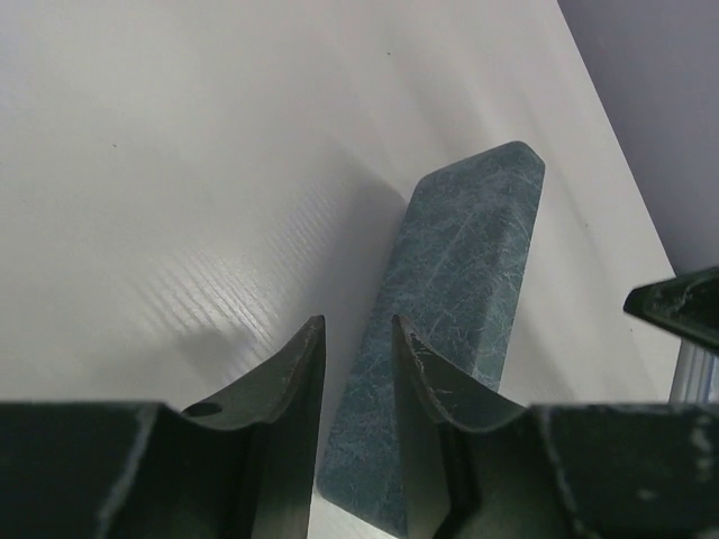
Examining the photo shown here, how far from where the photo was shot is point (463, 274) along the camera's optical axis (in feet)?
0.58

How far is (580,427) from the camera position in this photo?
0.03 meters

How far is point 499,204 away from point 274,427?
0.473ft

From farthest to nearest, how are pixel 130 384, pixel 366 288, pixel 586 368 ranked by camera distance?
1. pixel 586 368
2. pixel 366 288
3. pixel 130 384

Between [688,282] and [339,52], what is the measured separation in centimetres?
20.1

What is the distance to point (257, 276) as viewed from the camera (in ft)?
0.60

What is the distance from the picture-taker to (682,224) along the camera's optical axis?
0.56m

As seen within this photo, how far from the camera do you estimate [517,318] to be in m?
0.30

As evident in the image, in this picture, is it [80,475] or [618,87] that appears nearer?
[80,475]

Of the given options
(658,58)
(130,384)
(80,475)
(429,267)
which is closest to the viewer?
(80,475)

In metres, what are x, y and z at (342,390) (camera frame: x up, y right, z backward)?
(-0.056, -0.008, -0.203)

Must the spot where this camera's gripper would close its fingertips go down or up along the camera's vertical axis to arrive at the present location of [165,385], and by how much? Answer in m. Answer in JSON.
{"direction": "down", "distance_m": 0.024}

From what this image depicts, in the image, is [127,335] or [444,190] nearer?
[127,335]

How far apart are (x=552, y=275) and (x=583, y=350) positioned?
0.07m

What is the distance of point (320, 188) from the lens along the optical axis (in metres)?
0.21

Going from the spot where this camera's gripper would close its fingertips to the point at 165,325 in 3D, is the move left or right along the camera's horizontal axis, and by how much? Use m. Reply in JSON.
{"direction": "left", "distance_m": 0.069}

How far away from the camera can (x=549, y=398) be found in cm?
31.3

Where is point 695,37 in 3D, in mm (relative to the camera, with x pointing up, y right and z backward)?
(232, 339, -438)

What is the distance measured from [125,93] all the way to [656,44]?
20.74 inches

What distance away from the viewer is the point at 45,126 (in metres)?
0.14

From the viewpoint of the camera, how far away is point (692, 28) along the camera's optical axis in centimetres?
43.5

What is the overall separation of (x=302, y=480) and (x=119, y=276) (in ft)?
0.34

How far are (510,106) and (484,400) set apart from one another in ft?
1.01

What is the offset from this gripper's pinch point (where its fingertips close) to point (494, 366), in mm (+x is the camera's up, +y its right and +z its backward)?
(-18, 51, -9)

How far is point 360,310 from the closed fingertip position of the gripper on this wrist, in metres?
0.07

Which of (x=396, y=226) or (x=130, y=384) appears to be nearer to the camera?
(x=130, y=384)

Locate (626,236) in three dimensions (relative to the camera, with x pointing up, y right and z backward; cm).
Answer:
(3.3, 27.3, -44.4)
